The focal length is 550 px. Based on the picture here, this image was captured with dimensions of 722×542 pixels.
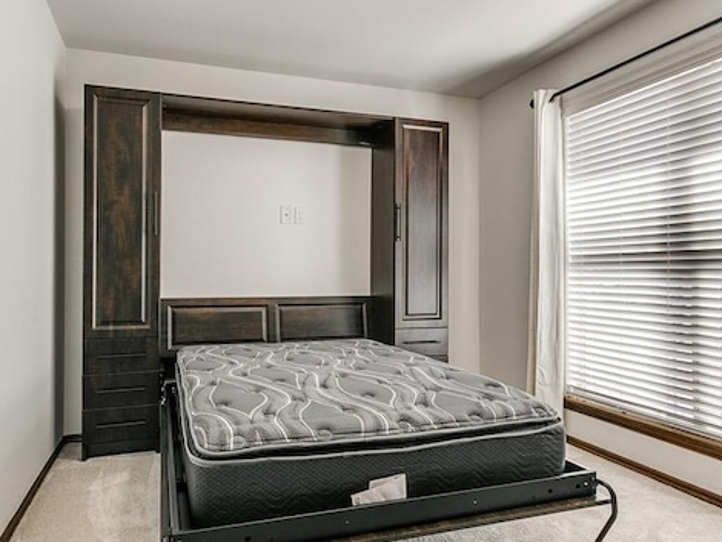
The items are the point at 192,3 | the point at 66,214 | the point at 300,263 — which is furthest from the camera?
the point at 300,263

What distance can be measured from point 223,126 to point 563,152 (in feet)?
7.55

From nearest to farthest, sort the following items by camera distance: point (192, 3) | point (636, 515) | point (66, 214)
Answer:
point (636, 515) → point (192, 3) → point (66, 214)

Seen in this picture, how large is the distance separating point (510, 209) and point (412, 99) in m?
1.22

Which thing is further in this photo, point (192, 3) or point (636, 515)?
point (192, 3)

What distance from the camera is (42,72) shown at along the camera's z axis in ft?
9.35

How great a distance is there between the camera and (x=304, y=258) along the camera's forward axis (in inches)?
161

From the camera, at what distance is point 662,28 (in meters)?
2.95

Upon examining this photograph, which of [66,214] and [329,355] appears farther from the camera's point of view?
[66,214]

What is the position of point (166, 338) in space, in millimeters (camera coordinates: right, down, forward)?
(-1248, 431, 3457)

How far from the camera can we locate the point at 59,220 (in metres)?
3.34

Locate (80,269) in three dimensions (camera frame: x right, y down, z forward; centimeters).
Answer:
(-182, -1, 347)

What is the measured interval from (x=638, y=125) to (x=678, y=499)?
1.95 metres

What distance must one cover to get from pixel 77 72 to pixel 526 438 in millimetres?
3492

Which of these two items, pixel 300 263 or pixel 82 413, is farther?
pixel 300 263

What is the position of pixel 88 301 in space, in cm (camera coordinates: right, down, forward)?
(-160, 18, 313)

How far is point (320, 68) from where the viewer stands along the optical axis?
12.9ft

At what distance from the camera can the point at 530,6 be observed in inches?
119

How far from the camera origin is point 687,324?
2816mm

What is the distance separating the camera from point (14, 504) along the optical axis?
2261mm

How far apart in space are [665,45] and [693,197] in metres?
0.80

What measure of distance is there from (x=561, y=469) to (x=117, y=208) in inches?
106

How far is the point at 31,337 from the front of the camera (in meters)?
2.61
